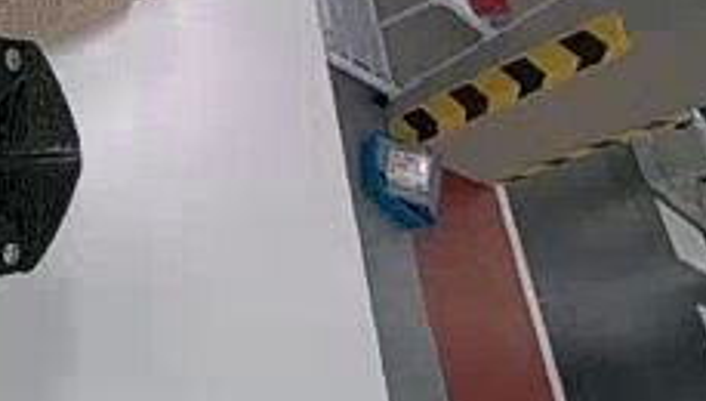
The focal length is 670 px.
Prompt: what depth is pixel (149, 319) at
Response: 0.9 feet

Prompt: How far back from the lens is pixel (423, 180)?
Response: 6.9 feet

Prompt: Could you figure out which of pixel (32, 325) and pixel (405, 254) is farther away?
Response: Pixel (405, 254)

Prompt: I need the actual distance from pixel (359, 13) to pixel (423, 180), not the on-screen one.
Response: 2.1 feet

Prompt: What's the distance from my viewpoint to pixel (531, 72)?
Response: 6.8 feet

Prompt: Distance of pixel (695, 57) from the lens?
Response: 6.9 feet

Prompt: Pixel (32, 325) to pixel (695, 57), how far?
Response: 7.4 feet

